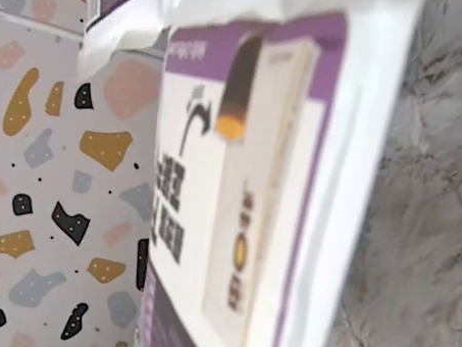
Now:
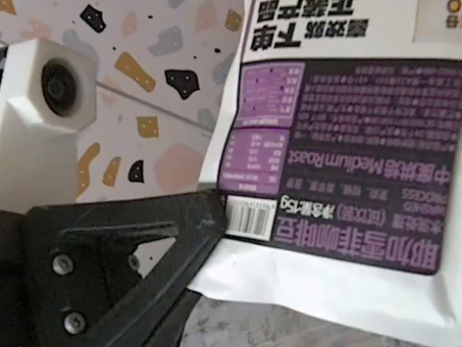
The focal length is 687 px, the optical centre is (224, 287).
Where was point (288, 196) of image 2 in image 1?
moved
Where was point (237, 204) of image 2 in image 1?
moved
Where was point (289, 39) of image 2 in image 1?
moved
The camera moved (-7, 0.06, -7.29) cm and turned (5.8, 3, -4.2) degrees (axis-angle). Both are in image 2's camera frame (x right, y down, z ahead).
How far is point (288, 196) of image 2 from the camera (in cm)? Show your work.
Same point in image 1: it moved, so can't triangulate
Depth by eye ≈ 19.9 cm
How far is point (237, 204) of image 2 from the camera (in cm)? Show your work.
Same point in image 1: it moved, so can't triangulate
Depth by eye ≈ 21.1 cm
